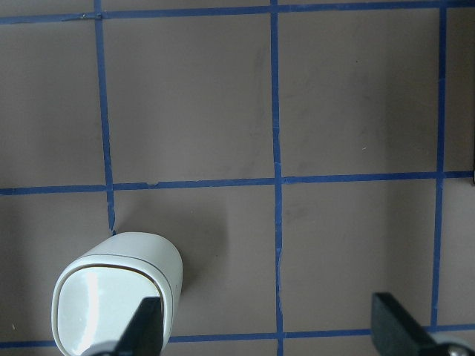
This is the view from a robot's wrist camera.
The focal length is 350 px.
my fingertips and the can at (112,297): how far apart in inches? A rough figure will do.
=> about 11 inches
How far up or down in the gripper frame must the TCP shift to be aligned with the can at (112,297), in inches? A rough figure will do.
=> down 4 inches
